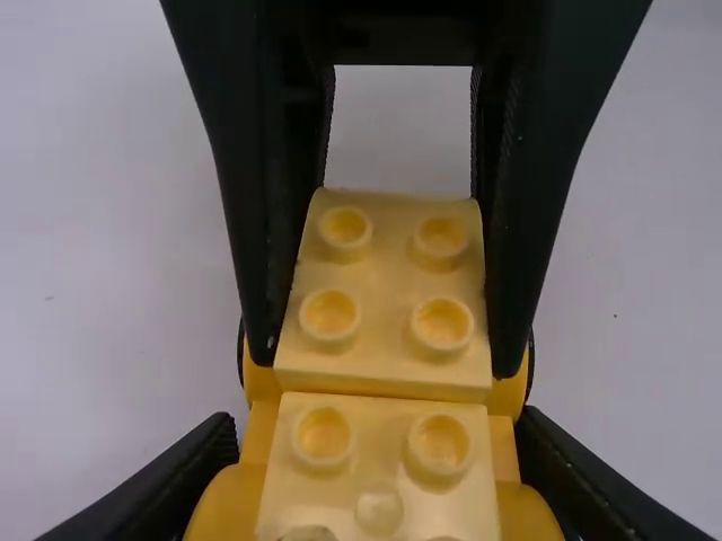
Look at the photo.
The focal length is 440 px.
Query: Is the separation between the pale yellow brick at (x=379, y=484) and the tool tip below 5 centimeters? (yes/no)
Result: Yes.
